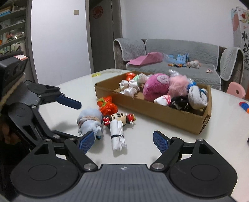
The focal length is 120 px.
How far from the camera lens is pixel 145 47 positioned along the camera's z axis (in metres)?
1.70

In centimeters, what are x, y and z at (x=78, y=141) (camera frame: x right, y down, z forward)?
(-4.2, 3.3, 9.7)

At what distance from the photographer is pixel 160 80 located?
27.6cm

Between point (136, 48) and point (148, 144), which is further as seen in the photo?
point (136, 48)

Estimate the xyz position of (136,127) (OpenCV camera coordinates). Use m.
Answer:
(0.027, 0.044, 0.244)

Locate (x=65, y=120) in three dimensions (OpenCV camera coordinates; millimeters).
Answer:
(-156, 37, 279)

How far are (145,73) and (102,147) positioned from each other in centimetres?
35.5

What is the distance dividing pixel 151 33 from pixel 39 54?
1.72 m

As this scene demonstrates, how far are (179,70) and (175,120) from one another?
42.17 inches

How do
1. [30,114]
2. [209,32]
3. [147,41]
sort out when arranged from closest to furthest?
1. [30,114]
2. [209,32]
3. [147,41]

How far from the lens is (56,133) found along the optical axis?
129 mm

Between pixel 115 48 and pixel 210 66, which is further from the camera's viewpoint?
pixel 115 48

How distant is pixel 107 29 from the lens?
6.479 feet

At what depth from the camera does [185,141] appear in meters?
0.19

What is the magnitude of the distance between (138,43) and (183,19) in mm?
837

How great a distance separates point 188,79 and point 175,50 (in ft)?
4.86

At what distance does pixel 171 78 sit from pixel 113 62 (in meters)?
2.19

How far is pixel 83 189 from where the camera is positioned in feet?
0.12

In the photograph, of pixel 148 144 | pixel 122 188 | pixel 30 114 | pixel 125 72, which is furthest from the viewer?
pixel 125 72

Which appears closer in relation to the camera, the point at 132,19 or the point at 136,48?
the point at 136,48

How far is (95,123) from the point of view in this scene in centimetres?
18.7

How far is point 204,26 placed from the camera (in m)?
1.04

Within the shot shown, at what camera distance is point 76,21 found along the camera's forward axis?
1.20 meters
